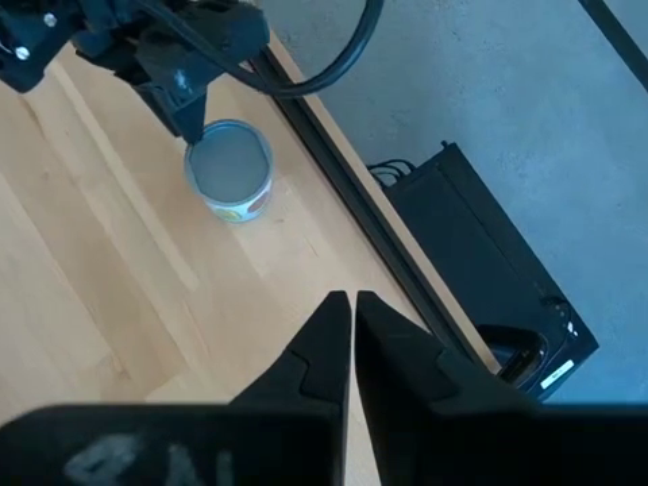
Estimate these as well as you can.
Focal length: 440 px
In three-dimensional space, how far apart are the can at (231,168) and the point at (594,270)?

approximately 140.5 cm

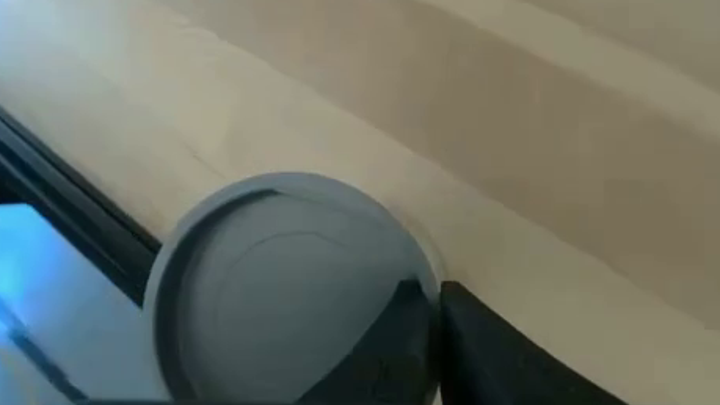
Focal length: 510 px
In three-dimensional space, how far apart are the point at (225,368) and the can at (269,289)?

approximately 2.1 cm

